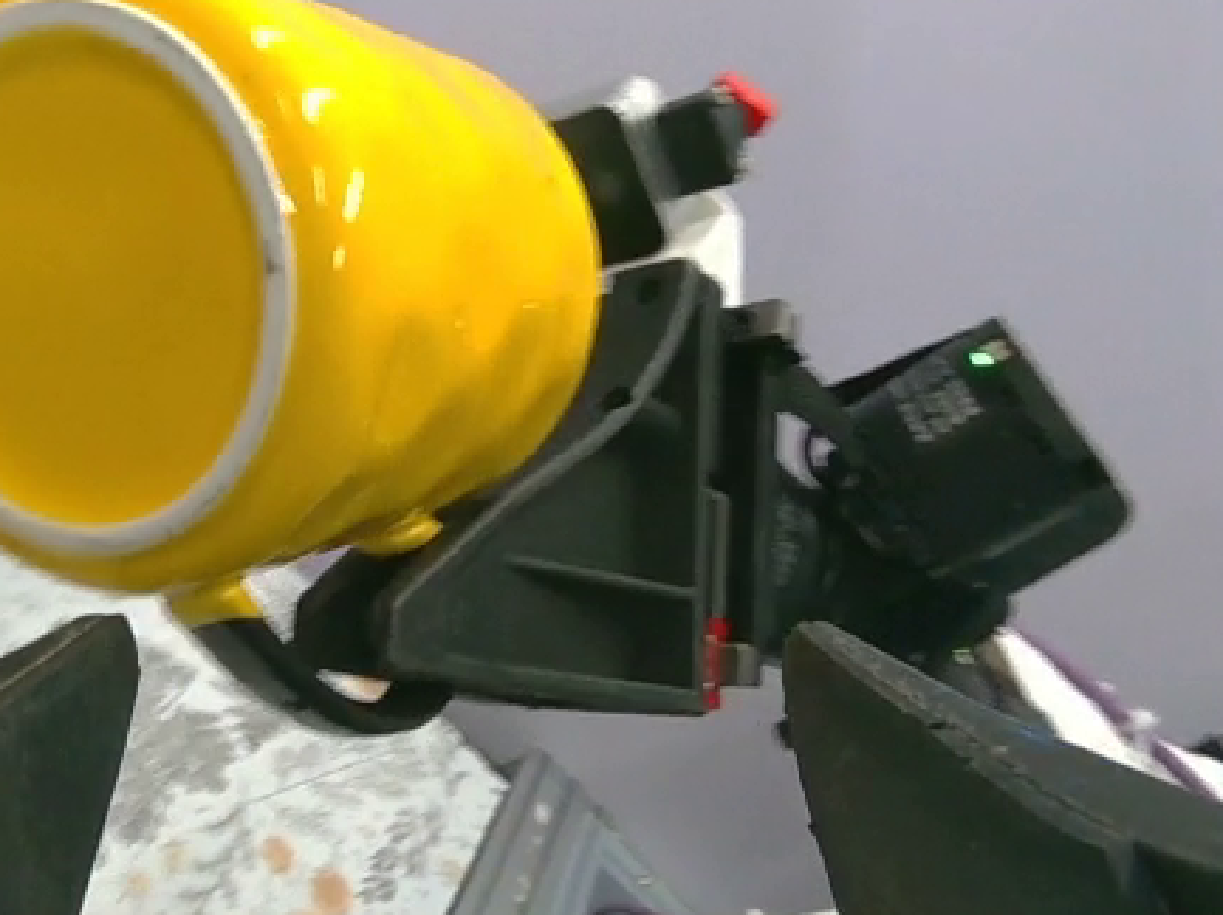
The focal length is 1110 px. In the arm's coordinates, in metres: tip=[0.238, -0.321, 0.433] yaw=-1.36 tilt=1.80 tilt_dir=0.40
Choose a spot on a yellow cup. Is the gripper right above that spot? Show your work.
Yellow cup: pixel (235, 272)
Going straight down, the gripper lands: below the image
Gap right in the image ≈ -0.051 m
Gap up in the image ≈ 0.004 m
Image right, in the arm's axes = (cos(yaw), sin(yaw)) = (cos(-1.36), sin(-1.36)) = (0.209, -0.978)
Image up, in the arm's axes = (-sin(yaw), cos(yaw)) = (0.978, 0.209)
Move = gap right × image right + gap up × image up = -0.051 × (0.209, -0.978) + 0.004 × (0.978, 0.209) = (-0.007, 0.051) m
New position = tip + move = (0.238, -0.321) + (-0.007, 0.051) = (0.231, -0.270) m
Distance to move = √((-0.007)² + 0.051²) = 0.051 m
Lined up (within 0.02 m)? 0.051 ≥ 0.02, so no
